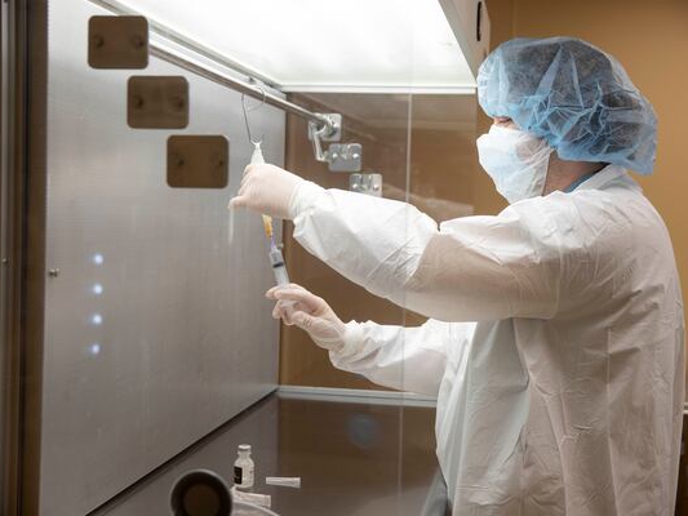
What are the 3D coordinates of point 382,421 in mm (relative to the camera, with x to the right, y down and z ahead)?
(55, 232, 1089)

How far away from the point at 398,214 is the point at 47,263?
1.69 ft

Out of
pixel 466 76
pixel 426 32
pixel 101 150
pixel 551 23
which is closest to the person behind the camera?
pixel 101 150

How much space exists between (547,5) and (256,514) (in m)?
2.32

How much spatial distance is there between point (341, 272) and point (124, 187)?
1.26 ft

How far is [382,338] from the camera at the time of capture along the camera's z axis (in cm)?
117

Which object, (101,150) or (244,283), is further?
(244,283)

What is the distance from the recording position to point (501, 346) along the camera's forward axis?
48.5 inches

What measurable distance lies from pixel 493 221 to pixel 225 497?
0.57 metres

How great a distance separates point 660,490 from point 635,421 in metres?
0.14

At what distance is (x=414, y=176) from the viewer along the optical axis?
1.28 metres

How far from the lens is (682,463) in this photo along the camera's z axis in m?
2.60

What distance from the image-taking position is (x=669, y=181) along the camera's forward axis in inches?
101

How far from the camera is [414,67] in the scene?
1.19 metres

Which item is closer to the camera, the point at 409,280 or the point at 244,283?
the point at 244,283

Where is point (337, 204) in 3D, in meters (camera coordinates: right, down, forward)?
(-0.01, -0.07, 1.01)

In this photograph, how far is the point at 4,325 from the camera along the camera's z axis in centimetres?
66

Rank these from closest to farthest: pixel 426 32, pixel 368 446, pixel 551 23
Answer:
pixel 368 446, pixel 426 32, pixel 551 23

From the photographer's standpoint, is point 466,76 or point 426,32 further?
point 466,76

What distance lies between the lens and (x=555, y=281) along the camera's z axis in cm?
110

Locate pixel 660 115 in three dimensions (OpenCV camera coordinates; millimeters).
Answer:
(1072, -484, 2575)

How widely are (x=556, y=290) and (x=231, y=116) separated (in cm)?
59

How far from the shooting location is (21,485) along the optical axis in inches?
27.0
